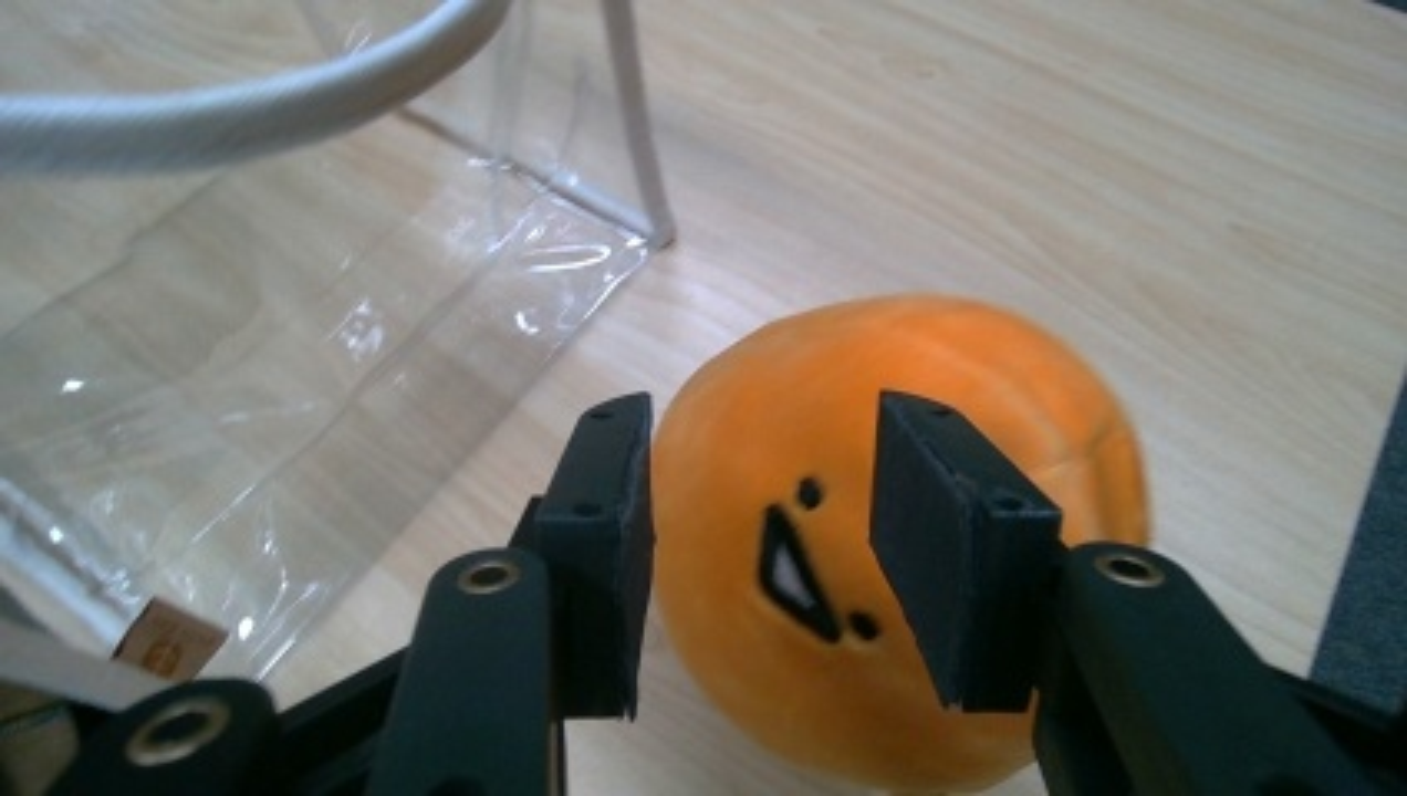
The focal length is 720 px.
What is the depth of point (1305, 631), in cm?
24.2
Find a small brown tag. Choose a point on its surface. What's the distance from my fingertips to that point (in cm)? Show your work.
Where the fingertips would meet: pixel (759, 439), depth: about 11.2 cm
Small brown tag: pixel (174, 641), depth: about 20.7 cm
Forward = object depth - fingertip depth = 20.7 - 11.2 = 9.5 cm
Right of the fingertips: about -16.1 cm
Down from the fingertips: about 6.4 cm
Total distance = sqrt(forward^2 + right^2 + down^2) = sqrt(9.5^2 + (-16.1)^2 + 6.4^2) = 19.8 cm
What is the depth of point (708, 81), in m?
0.360
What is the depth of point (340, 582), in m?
0.255
